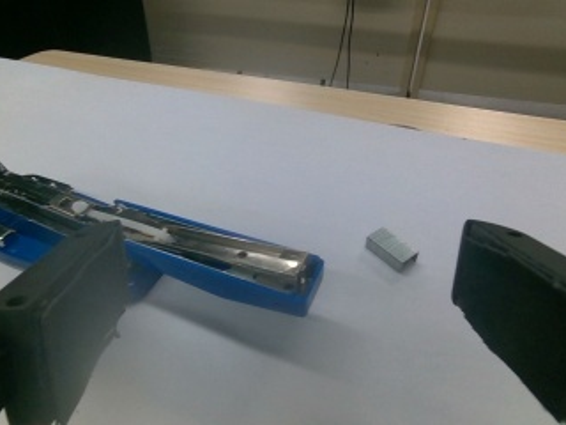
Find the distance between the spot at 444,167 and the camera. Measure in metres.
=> Roughly 0.264 m.
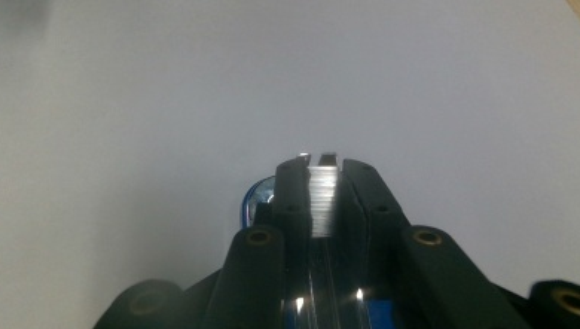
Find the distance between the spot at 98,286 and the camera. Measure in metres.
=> Roughly 0.129 m.
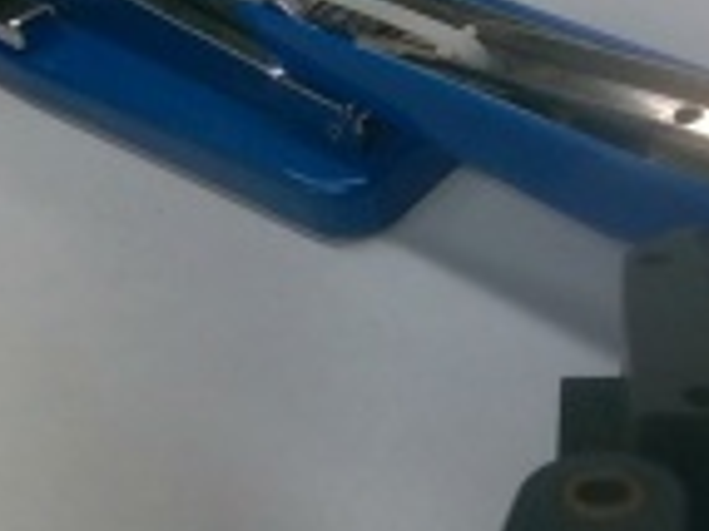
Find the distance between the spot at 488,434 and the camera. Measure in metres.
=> Roughly 0.156 m.
